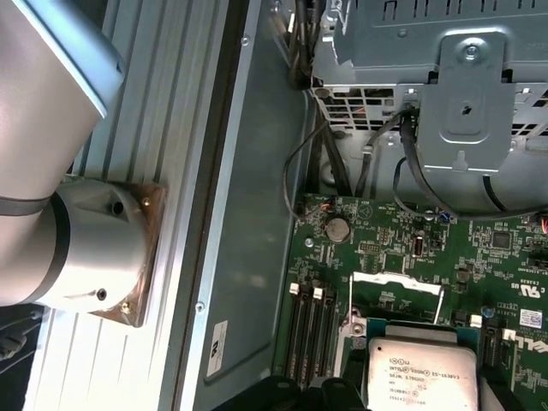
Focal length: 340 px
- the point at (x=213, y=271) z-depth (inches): 6
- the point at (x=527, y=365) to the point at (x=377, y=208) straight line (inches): 6
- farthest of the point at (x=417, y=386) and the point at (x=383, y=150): point at (x=383, y=150)
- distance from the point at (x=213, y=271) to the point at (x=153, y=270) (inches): 8
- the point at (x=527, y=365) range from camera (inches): 9
